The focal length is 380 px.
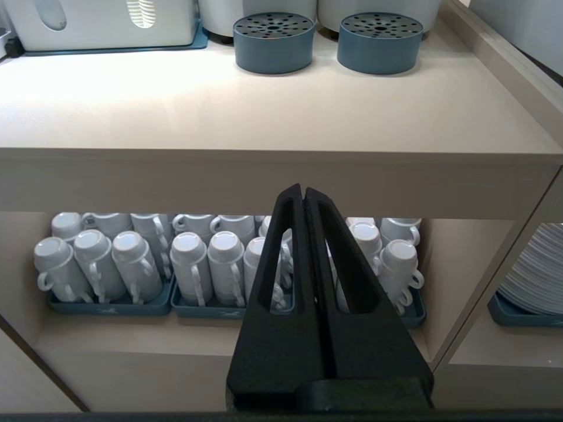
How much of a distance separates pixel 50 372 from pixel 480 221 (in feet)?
3.031

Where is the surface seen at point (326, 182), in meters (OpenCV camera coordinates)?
(0.051, -0.032, 0.437)

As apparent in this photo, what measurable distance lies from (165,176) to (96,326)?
1.783 ft

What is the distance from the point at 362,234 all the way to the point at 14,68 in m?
0.628

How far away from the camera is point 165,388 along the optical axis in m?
0.894

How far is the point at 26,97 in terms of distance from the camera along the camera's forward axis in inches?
19.91

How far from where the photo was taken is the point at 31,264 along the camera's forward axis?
0.759 m

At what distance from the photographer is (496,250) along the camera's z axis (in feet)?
1.753

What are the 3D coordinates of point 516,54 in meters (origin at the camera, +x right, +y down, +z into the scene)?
(0.325, -0.217, 0.538)

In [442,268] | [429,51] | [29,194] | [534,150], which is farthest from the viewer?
[442,268]

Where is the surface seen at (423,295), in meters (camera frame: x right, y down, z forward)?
(0.295, 0.176, 0.803)

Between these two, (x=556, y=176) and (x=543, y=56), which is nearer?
(x=556, y=176)

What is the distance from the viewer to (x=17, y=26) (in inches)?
23.37

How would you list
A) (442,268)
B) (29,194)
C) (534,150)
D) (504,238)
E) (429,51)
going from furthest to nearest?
(442,268) > (429,51) > (504,238) > (29,194) > (534,150)

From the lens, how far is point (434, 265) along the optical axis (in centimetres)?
75.0

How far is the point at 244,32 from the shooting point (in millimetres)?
549

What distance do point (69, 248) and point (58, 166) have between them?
1.269 feet

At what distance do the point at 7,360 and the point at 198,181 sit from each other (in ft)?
2.224

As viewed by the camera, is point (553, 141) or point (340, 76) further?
point (340, 76)

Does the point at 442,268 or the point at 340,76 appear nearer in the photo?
the point at 340,76

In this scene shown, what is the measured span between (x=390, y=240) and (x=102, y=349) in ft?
2.085

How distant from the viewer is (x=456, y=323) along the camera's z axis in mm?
663

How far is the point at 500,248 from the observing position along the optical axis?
20.79 inches
